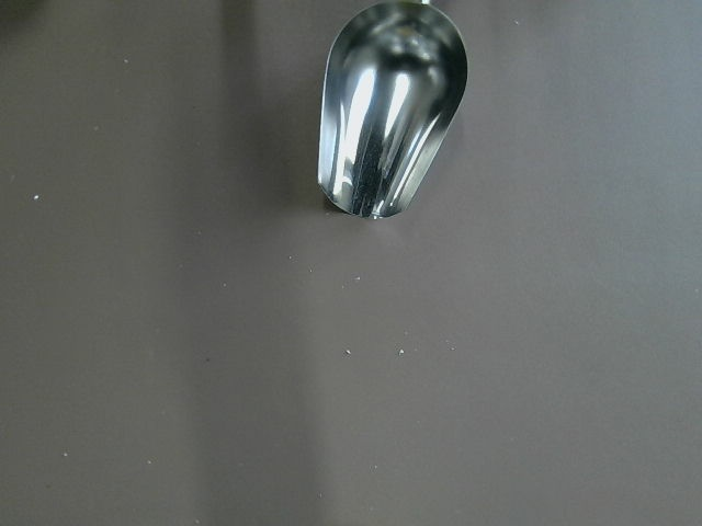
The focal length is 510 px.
The distance from the surface at (x=524, y=79) to the surface at (x=539, y=368) is 8.5 in.
The distance from the camera to the surface at (x=341, y=24) is 15.2 in.
Seen from the camera, the surface at (x=292, y=358) lies at a depth of 15.0 in.
